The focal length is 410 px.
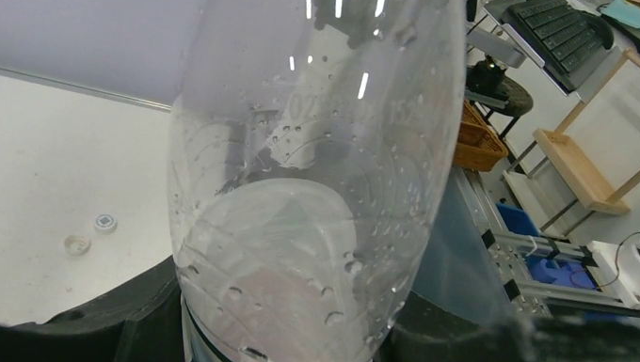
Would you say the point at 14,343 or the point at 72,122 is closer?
the point at 14,343

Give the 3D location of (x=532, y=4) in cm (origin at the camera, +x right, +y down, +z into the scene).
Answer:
(32.4, -27.1, 65.6)

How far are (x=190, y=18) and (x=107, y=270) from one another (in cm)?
47.2

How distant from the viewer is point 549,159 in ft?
8.38

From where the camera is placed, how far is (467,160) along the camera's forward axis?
3.313 feet

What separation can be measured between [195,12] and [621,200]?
89.75 inches

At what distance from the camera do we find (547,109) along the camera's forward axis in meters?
2.62

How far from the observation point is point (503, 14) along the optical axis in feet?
1.98

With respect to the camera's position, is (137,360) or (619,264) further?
(619,264)

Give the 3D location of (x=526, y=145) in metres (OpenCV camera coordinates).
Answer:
(1.333, -0.229, 2.745)

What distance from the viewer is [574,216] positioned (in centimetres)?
235.5

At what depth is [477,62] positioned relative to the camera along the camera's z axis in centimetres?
145.1

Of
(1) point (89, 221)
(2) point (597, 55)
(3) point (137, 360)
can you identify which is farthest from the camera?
(2) point (597, 55)

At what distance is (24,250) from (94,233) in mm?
86

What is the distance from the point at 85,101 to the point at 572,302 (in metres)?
0.99

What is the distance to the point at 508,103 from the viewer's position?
1591 millimetres

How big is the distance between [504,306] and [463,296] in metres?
0.09

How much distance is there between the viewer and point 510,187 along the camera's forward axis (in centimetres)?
261.2

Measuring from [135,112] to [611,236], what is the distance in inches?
92.99

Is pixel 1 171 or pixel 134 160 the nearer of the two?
pixel 1 171

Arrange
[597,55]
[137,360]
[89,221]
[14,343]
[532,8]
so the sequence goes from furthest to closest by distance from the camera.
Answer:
[597,55] → [532,8] → [89,221] → [137,360] → [14,343]

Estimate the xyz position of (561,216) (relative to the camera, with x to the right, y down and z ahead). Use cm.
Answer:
(137.8, 20.7, 242.2)

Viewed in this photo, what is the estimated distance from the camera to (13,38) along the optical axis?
0.72 metres
